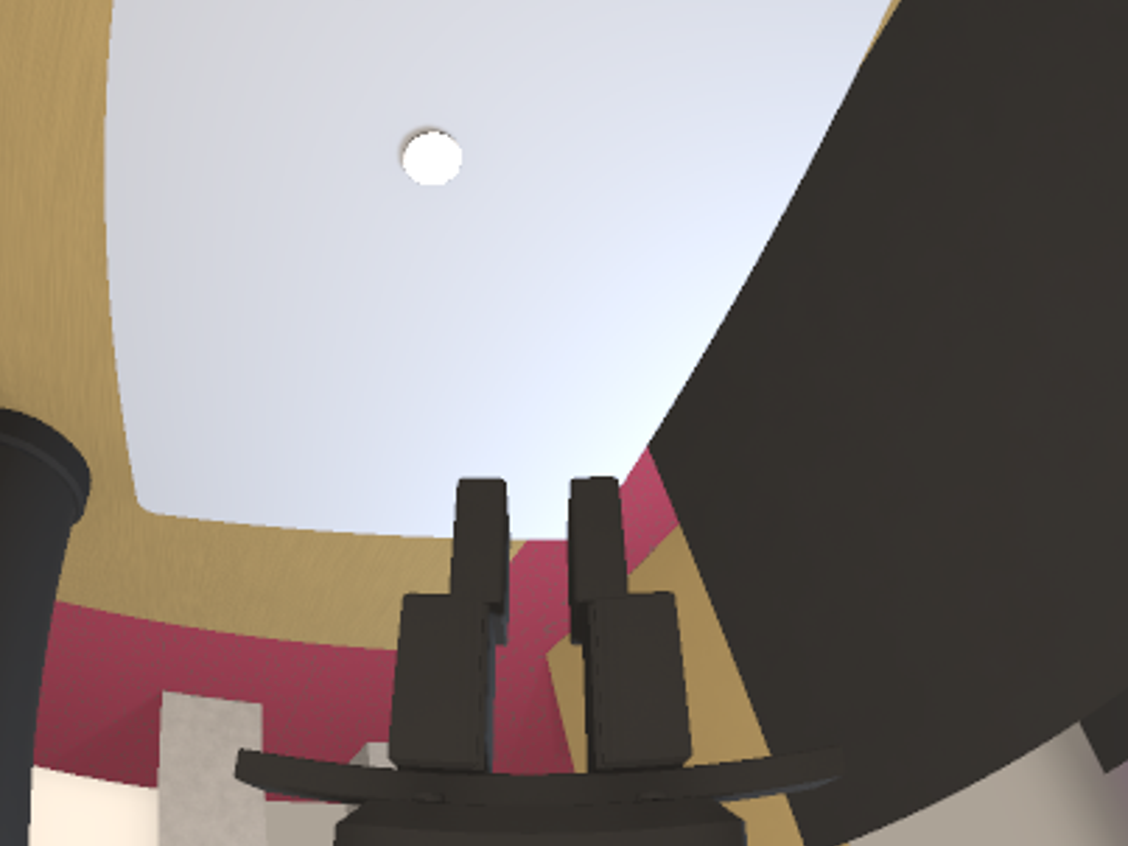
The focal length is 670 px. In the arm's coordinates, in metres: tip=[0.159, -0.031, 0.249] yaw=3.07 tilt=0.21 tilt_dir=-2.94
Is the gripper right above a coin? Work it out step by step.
Coin: pixel (432, 158)
Spot straight below the gripper: (455, 171)
Offset right in the picture ≈ -0.009 m
Offset up in the picture ≈ 0.008 m
Picture right, in the arm's axes = (cos(yaw), sin(yaw)) = (cos(3.07), sin(3.07)) = (-0.997, 0.072)
Picture up, in the arm's axes = (-sin(yaw), cos(yaw)) = (-0.072, -0.997)
Move = offset right × picture right + offset up × picture up = -0.009 × (-0.997, 0.072) + 0.008 × (-0.072, -0.997) = (0.008, -0.009) m
New position = tip + move = (0.159, -0.031) + (0.008, -0.009) = (0.167, -0.040) m
Distance to move = √(0.008² + (-0.009)²) = 0.012 m
Lined up (within 0.02 m)? 0.012 < 0.02, so yes
